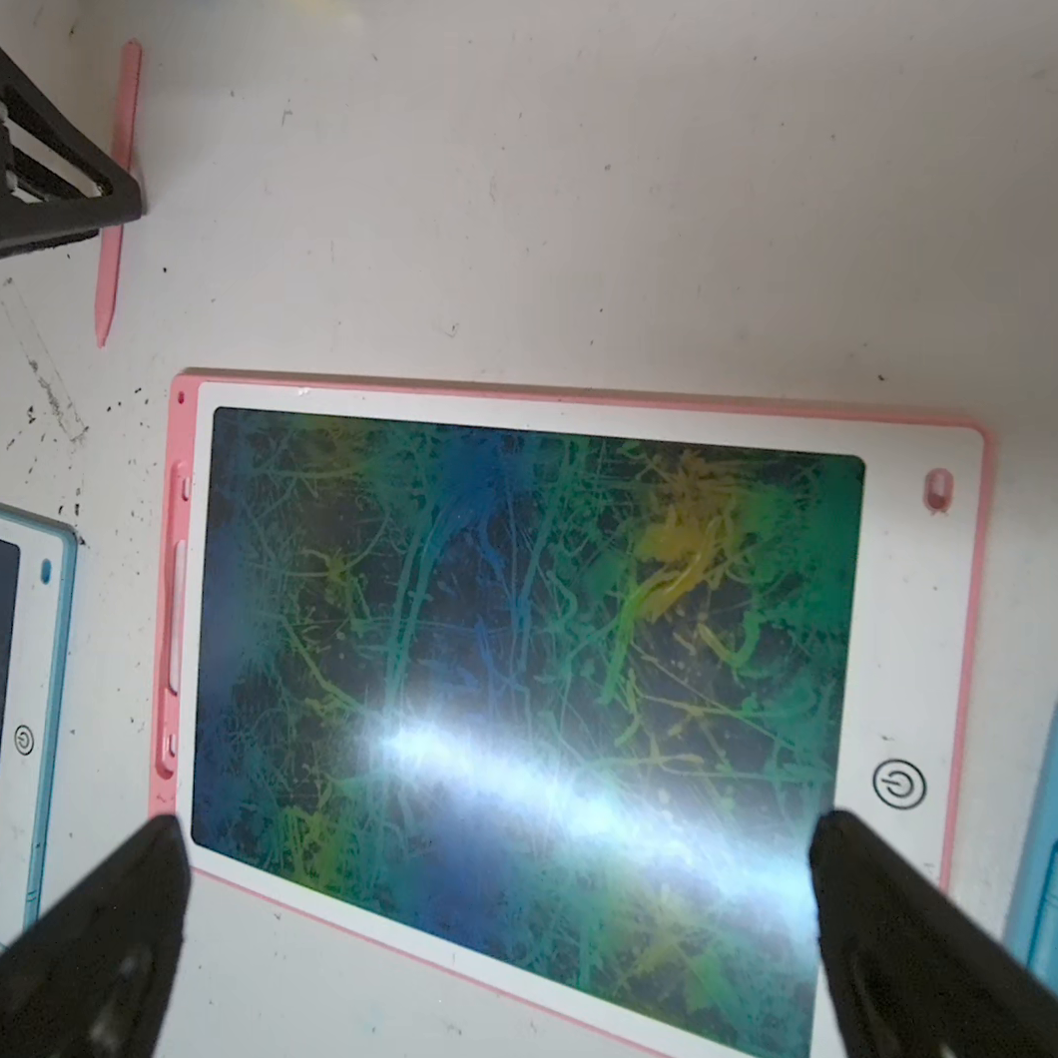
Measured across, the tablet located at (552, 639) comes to 18.6 cm.
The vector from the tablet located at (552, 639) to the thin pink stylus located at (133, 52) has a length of 28.2 cm.
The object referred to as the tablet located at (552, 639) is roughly 28.0 cm long.
